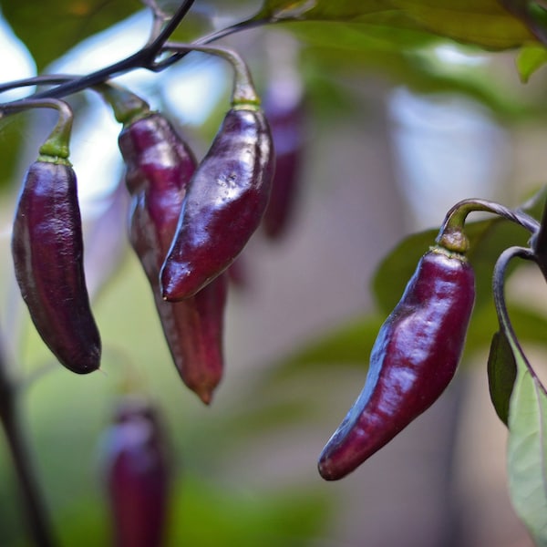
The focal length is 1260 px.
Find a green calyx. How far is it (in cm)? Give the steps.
Location: (58, 137)
Opposite edges: (53, 162), (66, 103)
Span in the image = sqrt((66 - 53)**2 + (162 - 103)**2) = 60 px
Actual span ~ 1.4 cm
Depth = focal length * actual span / span in the image = 1260 * 1.4 / 60 = 29.4 cm
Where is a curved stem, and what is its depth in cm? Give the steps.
Location: (503, 305)
Opposite edges: (505, 251), (543, 389)
Span in the image = sqrt((543 - 505)**2 + (389 - 251)**2) = 143 px
Actual span ~ 3.3 cm
Depth = focal length * actual span / span in the image = 1260 * 3.3 / 143 = 29.1 cm
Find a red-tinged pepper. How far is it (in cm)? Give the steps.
Location: (154, 239)
Opposite edges: (140, 116), (206, 403)
Span in the image = sqrt((206 - 140)**2 + (403 - 116)**2) = 294 px
Actual span ~ 7.0 cm
Depth = focal length * actual span / span in the image = 1260 * 7.0 / 294 = 30.0 cm
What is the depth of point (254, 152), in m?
0.284
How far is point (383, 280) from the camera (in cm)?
37.5
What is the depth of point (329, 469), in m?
0.268
